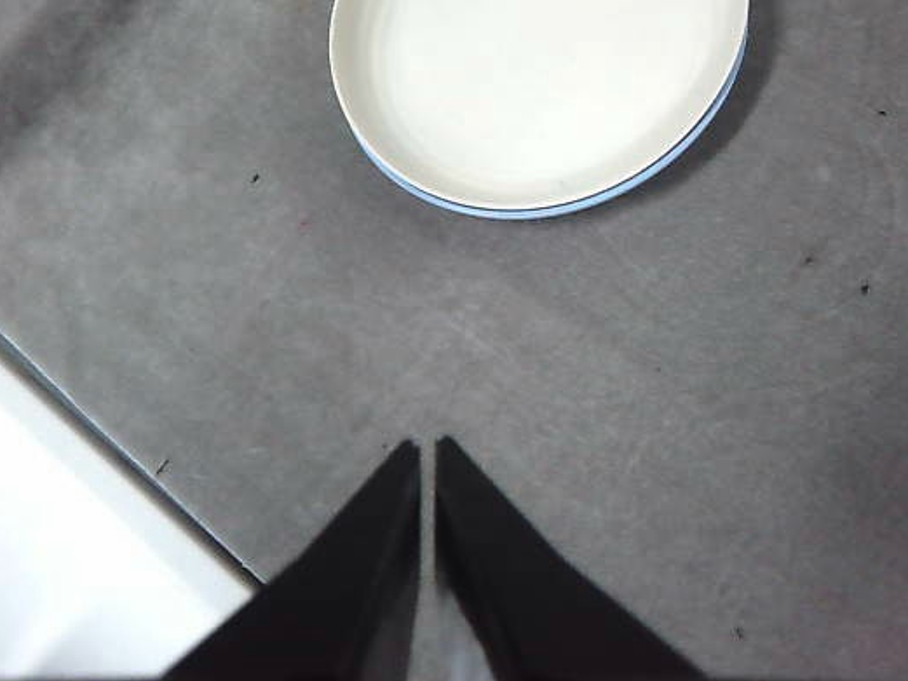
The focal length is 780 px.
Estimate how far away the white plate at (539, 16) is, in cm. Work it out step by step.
Physical span ≈ 19.8 cm
Opposite edges: (330, 39), (743, 39)
Span in the image = 743 − 330 = 413 px
Depth = focal length × physical span ÷ span in the image = 780 × 19.8 ÷ 413 = 37.4 cm
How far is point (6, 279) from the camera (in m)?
0.453
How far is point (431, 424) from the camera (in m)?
0.359
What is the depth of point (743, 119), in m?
0.367
